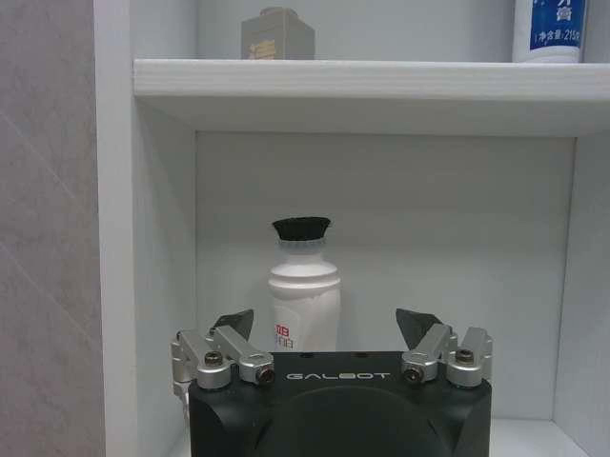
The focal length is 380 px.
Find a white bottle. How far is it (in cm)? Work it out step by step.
Pixel: (303, 300)
Opposite edges: (268, 284), (340, 284)
Span in the image = 340 - 268 = 72 px
True span: about 4.0 cm
Depth = focal length * true span / span in the image = 380 * 4.0 / 72 = 21.1 cm
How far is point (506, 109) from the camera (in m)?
0.19
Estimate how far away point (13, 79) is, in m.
0.28
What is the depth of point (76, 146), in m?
0.29
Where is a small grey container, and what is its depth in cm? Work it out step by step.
Pixel: (277, 39)
Opposite edges: (241, 33), (315, 33)
Span in the image = 315 - 241 = 74 px
True span: about 4.4 cm
Depth = focal length * true span / span in the image = 380 * 4.4 / 74 = 22.6 cm
